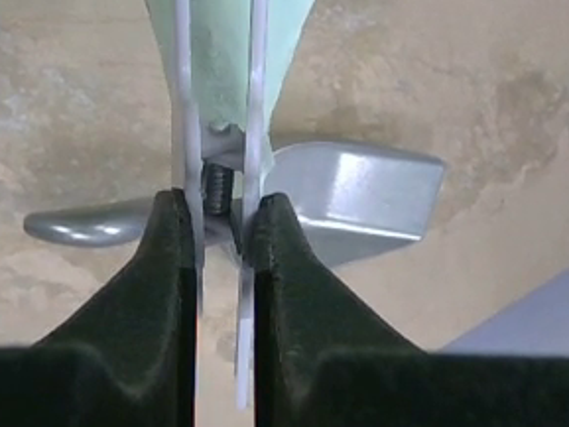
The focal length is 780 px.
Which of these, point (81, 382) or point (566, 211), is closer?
point (81, 382)

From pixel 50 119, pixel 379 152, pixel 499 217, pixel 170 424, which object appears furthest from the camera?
pixel 499 217

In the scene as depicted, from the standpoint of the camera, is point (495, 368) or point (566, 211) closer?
point (495, 368)

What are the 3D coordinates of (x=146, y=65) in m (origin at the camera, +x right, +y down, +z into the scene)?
(-0.067, -0.072, 0.369)

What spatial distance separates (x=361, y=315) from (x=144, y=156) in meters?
0.317

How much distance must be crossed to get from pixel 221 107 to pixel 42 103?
0.236m

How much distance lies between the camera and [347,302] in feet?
0.304

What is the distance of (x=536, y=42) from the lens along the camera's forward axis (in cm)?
47.7

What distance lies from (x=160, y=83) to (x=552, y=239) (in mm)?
332

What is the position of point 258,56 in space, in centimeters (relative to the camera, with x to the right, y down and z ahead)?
(-0.5, -2.9, 14.2)

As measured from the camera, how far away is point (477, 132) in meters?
0.490

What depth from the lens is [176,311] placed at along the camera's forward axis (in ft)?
0.293

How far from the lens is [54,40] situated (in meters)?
0.342

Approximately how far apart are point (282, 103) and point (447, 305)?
220 mm

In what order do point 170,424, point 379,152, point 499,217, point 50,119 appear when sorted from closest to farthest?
1. point 170,424
2. point 50,119
3. point 379,152
4. point 499,217

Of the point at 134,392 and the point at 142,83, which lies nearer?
the point at 134,392

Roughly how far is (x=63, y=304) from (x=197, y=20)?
11.93 inches

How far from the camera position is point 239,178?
0.138m

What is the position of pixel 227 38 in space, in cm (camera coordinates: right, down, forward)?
(-1.1, -3.3, 14.3)

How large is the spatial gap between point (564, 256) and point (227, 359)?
0.881 feet

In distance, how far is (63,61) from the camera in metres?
0.349

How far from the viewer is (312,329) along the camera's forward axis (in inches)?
3.33

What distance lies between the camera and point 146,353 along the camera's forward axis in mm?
75
